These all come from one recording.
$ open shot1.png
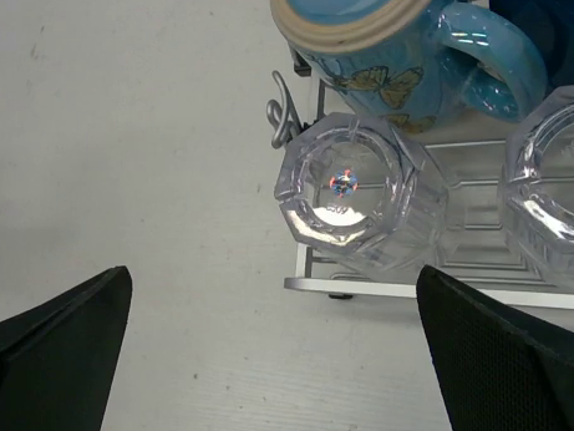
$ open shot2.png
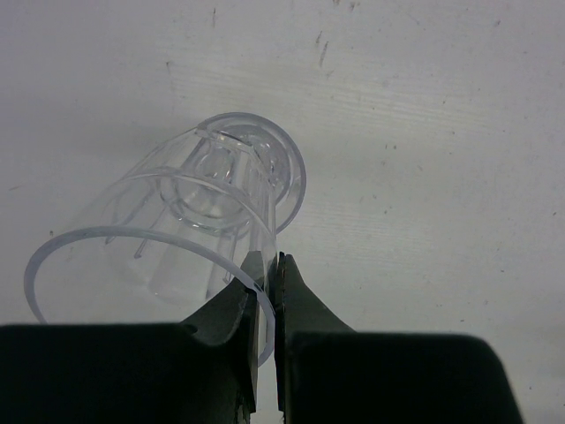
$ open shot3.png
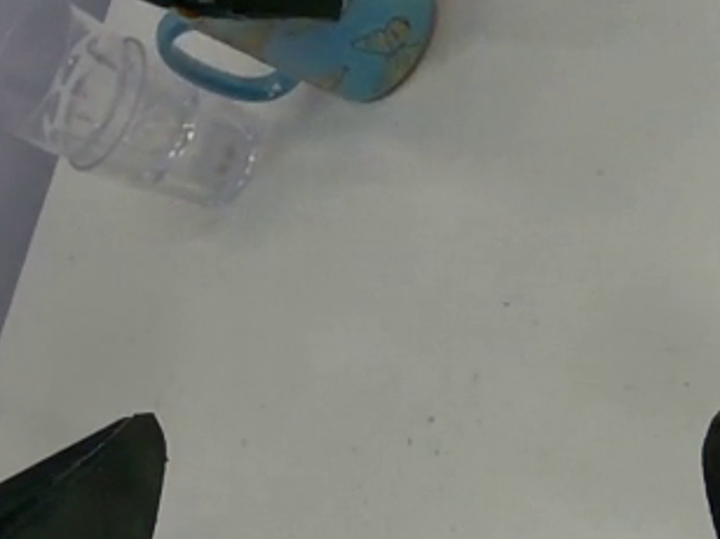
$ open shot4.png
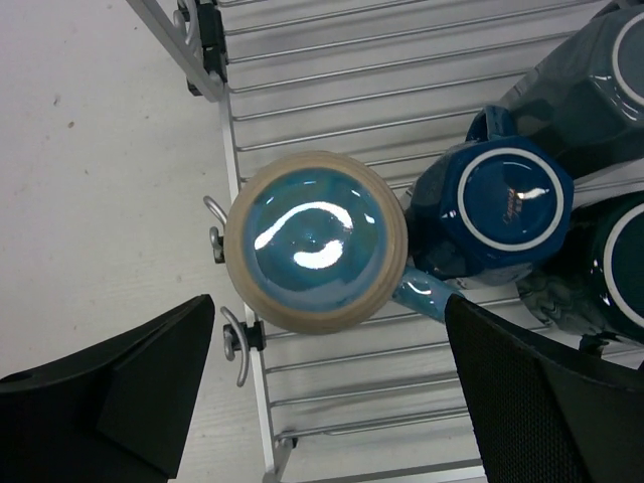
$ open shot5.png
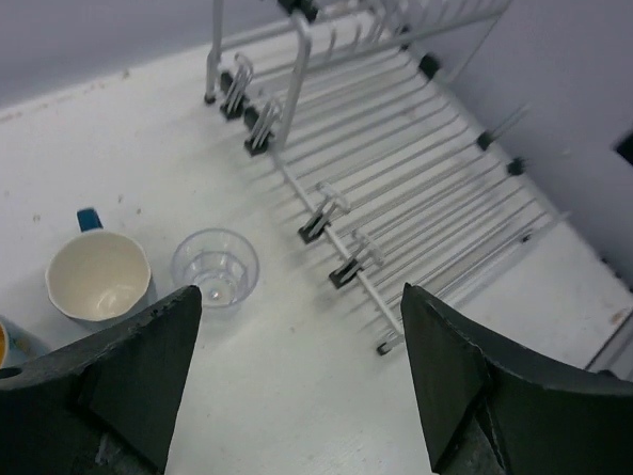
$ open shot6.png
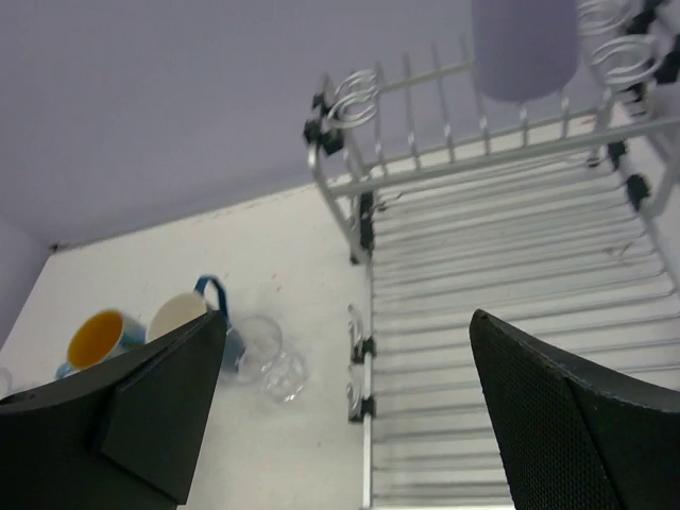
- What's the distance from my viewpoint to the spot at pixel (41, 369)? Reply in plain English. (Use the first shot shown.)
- 9.2 centimetres, roughly.
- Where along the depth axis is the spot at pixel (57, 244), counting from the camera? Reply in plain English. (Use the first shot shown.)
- Around 50.3 centimetres.
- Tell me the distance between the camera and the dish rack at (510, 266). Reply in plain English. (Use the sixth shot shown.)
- Estimated at 51.5 centimetres.
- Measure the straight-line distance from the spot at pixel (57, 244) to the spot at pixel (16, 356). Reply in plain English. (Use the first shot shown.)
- 46.2 centimetres
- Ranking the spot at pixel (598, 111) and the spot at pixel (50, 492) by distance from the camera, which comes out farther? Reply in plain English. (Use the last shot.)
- That's the spot at pixel (598, 111).
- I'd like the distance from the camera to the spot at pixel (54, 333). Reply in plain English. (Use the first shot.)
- Maybe 9.7 centimetres.
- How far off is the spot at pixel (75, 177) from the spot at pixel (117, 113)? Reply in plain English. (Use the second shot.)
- Best guess: 7.0 centimetres.
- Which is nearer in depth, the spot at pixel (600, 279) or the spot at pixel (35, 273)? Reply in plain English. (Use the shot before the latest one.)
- Looks like the spot at pixel (35, 273).
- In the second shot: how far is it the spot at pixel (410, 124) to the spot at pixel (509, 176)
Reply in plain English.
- I get 10.7 centimetres.
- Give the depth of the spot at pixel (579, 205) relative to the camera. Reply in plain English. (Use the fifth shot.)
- Roughly 67.2 centimetres.
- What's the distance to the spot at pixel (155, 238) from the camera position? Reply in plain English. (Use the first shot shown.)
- About 44.3 centimetres from the camera.
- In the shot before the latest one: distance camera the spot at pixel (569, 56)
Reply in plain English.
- Somewhere near 58.6 centimetres.
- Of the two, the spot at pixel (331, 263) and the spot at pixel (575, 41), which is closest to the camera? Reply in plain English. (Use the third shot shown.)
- The spot at pixel (575, 41), I think.
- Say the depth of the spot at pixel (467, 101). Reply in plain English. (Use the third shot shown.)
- About 46.2 centimetres from the camera.
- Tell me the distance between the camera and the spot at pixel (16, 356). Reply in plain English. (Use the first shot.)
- About 8.3 centimetres.
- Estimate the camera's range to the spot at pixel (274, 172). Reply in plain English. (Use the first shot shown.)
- It's roughly 39.5 centimetres from the lens.
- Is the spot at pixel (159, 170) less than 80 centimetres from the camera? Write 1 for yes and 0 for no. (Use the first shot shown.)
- 1
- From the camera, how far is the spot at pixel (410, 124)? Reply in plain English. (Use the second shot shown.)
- About 29.7 centimetres from the camera.
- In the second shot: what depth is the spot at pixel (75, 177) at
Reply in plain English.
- Roughly 30.0 centimetres.
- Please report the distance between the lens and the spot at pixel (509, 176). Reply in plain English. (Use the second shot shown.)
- The camera is 31.2 centimetres from the spot at pixel (509, 176).
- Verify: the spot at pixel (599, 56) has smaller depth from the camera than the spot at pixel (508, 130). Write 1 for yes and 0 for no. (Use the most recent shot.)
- 1
